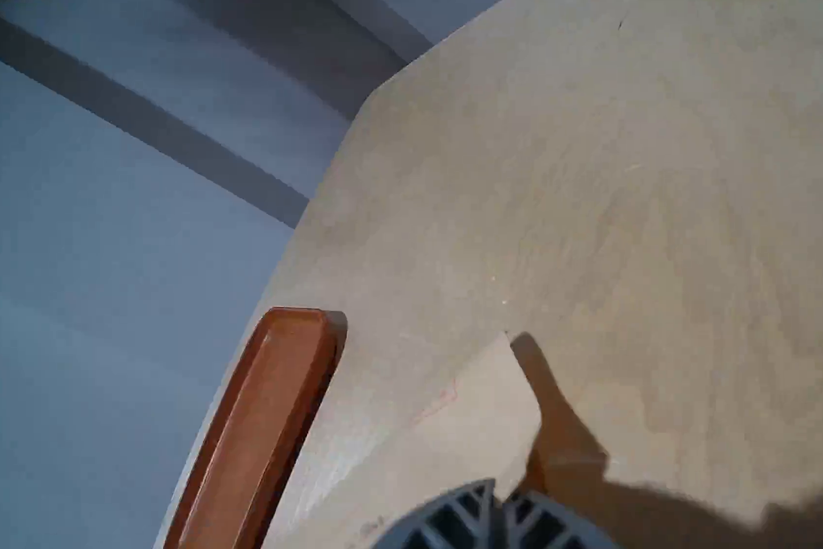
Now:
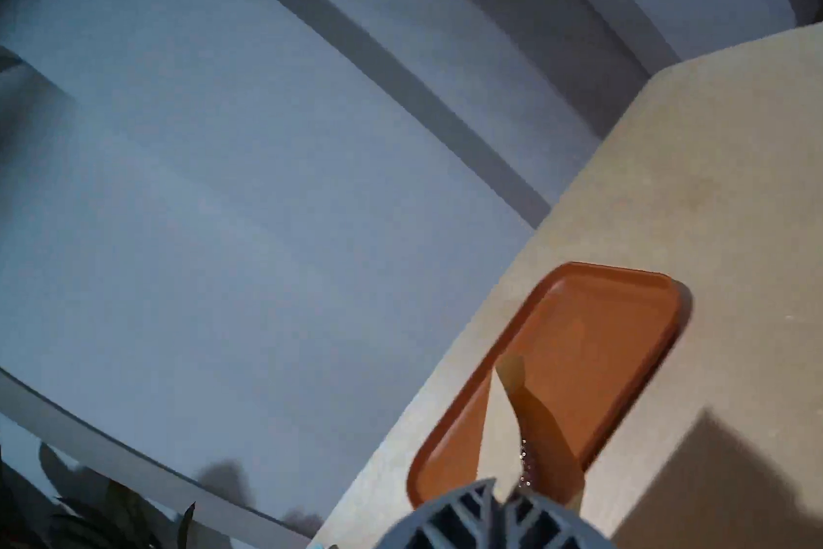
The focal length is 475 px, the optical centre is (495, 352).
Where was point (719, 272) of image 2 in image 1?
[367, 297]
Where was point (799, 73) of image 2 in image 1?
[452, 76]
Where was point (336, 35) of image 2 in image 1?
[109, 104]
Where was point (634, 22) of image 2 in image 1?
[412, 44]
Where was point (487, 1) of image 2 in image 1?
[262, 44]
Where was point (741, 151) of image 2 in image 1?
[401, 167]
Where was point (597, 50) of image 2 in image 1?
[383, 76]
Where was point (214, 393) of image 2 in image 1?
[52, 503]
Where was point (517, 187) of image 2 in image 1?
hidden
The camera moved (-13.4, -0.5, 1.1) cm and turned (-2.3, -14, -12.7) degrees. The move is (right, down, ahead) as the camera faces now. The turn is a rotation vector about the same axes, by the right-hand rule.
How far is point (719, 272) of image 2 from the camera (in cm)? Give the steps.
In image 1: (367, 297)
Lens distortion: small
Without the rotation = (367, 297) rotated by (2.3, 14, 12.7) degrees = (501, 266)
Shift in x = 501 - 719 = -218 px
Pixels from centre = 501 - 495 = 6 px
Depth = (focal length · move right - pixels from centre · move ahead) / shift = (475 · (-13.4) - 6 · 1.1) / (-218) = (-6365 - 6.6) / (-218) = -6371.6 / (-218) = 29.2 cm
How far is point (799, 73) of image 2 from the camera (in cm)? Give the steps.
In image 1: (452, 76)
Lens distortion: too large to triangulate
Depth ≈ 32.5 cm
